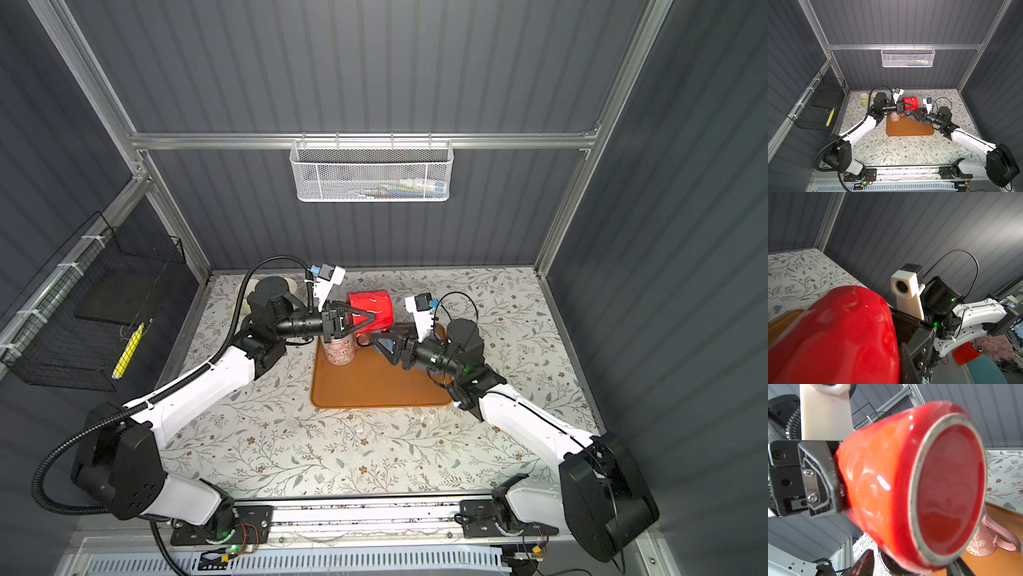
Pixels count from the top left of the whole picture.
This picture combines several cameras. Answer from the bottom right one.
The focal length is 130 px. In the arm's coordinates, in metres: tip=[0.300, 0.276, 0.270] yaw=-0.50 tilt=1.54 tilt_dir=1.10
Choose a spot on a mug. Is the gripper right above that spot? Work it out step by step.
Mug: at (892, 488)
Spot straight below the gripper: (908, 555)
Error right in the image ≈ 0.030 m (as if seen from straight overhead; perspective puts the point's pixel left of the landing spot)
Error up in the image ≈ -0.019 m (as if seen from straight overhead; perspective puts the point's pixel above the landing spot)
Image right, in the arm's axes = (cos(yaw), sin(yaw)) = (cos(-0.50), sin(-0.50)) = (0.878, -0.479)
Image up, in the arm's axes = (-sin(yaw), cos(yaw)) = (0.479, 0.878)
Move = error right · image right + error up · image up = 0.030 · (0.878, -0.479) + (-0.019) · (0.479, 0.878) = (0.017, -0.031) m
New position = tip + move = (0.300, 0.276) + (0.017, -0.031) = (0.317, 0.245) m
Distance to move = √(0.017² + (-0.031)²) = 0.035 m
Lined up (within 0.02 m)? 0.035 ≥ 0.02, so no
